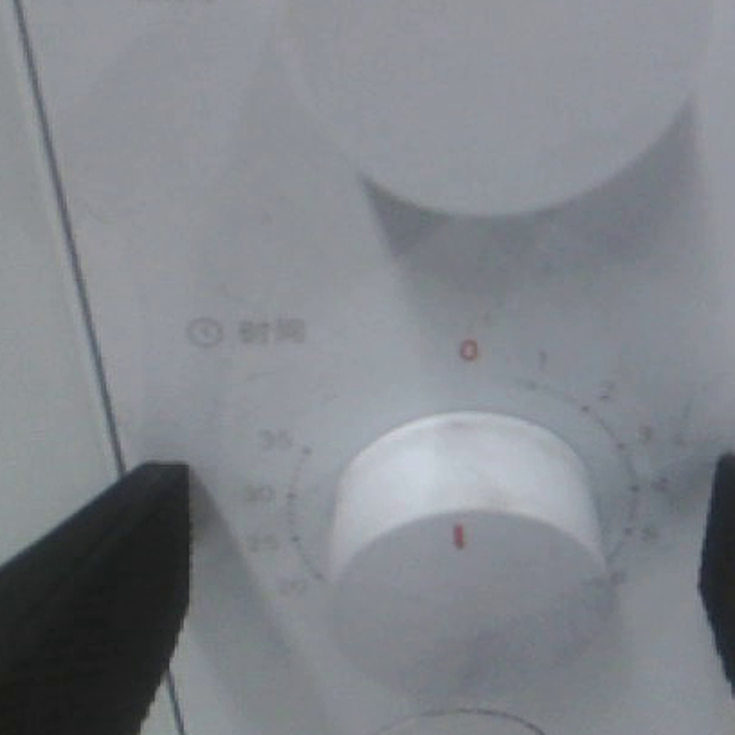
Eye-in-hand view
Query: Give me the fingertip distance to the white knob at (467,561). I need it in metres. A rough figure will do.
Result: About 0.01 m
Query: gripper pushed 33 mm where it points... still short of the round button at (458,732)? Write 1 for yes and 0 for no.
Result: 0
